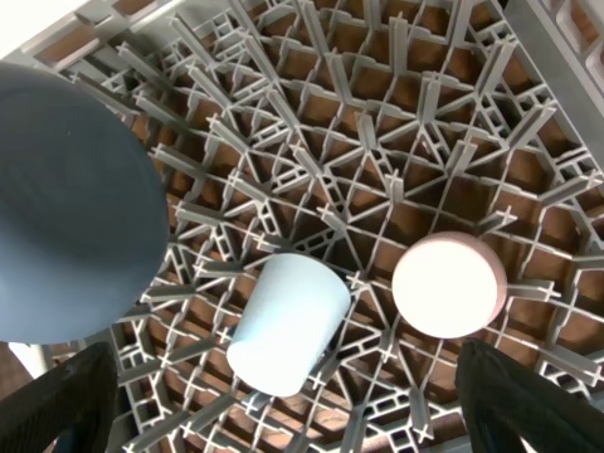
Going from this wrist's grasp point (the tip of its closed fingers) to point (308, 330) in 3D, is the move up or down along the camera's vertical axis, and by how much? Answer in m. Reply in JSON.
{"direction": "down", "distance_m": 0.038}

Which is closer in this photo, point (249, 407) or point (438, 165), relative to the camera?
point (249, 407)

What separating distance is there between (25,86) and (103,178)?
0.242 feet

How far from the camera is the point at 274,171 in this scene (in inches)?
15.20

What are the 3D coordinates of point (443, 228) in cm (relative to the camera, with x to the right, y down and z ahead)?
(12.0, 0.1, 35.2)

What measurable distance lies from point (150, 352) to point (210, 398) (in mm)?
76

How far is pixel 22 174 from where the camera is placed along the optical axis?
8.73 inches

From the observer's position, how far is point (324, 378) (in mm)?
339

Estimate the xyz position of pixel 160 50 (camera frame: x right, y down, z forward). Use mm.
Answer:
(-152, -189, 429)

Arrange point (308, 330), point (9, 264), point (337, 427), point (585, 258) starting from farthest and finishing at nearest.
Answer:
point (337, 427) > point (585, 258) > point (308, 330) > point (9, 264)

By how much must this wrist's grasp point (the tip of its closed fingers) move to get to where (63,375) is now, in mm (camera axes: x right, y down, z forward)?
(-38, -8, -24)

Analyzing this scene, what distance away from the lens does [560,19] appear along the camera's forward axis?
0.30 m

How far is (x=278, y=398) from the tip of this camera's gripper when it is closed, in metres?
0.31

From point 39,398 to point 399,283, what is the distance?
21.0 cm

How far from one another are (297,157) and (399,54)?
120mm

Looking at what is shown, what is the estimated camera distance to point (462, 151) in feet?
1.05

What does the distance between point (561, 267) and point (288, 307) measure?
0.22m

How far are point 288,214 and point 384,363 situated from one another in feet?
0.51

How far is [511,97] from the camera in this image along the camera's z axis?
0.35 m

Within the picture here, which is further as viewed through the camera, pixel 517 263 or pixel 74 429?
pixel 517 263

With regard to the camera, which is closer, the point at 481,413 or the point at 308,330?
the point at 481,413

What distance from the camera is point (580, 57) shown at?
0.29m

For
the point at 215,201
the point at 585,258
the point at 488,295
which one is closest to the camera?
the point at 488,295

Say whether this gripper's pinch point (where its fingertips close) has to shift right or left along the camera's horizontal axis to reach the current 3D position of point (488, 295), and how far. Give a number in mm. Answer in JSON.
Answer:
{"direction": "right", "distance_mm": 109}

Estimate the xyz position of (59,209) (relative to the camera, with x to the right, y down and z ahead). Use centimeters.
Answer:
(-14.3, -1.0, 23.3)

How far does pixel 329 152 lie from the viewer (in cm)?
38.6

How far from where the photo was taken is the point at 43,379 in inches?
2.74
